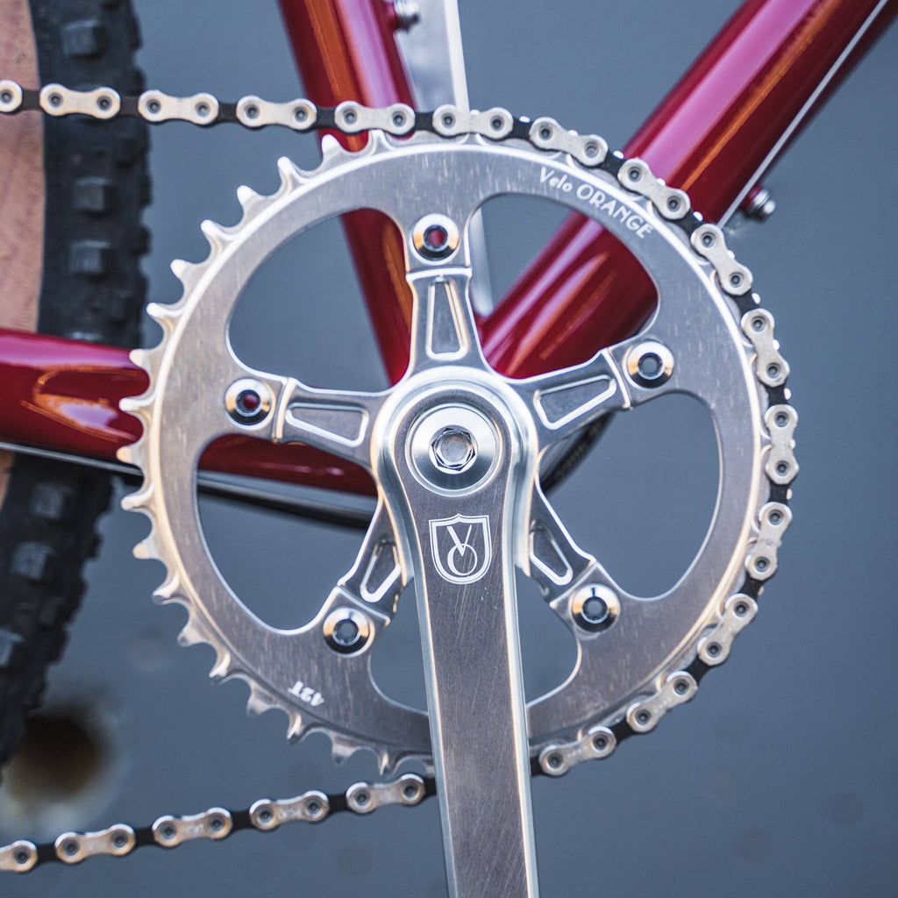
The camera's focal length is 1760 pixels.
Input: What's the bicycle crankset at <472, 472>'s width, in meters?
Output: approx. 0.174 m
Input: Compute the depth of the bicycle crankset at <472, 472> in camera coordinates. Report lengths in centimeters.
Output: approx. 45.1 cm
